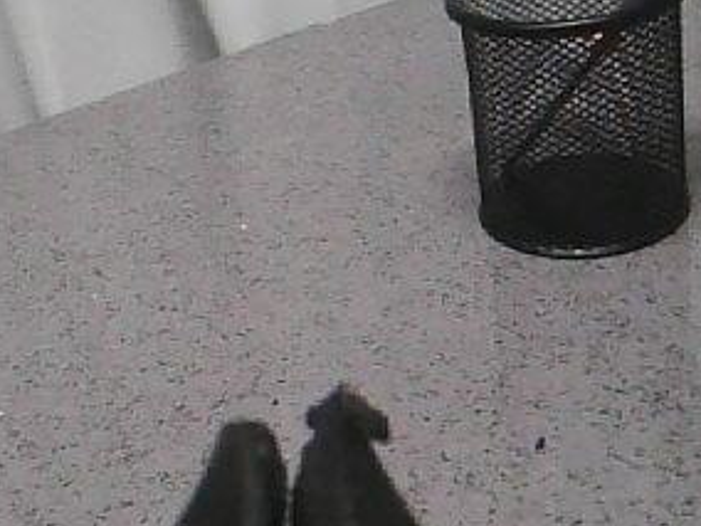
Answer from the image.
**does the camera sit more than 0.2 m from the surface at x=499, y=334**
yes

